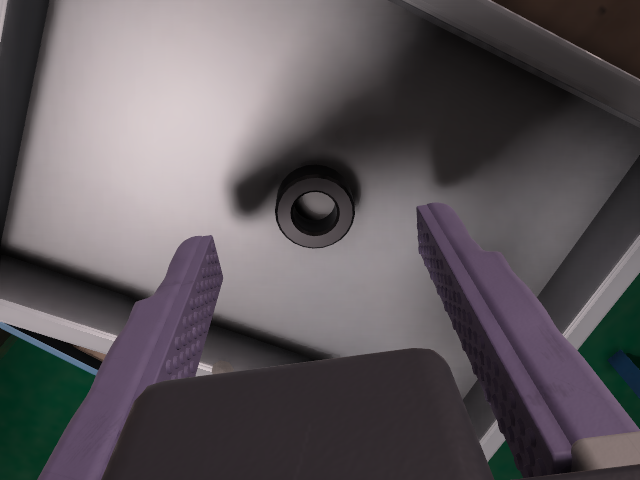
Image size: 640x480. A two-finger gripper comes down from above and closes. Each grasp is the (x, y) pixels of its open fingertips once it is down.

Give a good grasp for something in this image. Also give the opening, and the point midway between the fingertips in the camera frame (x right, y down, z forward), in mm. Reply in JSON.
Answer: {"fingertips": [[249, 205], [378, 198]], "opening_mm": 51, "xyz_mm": [-2, -15, 198]}

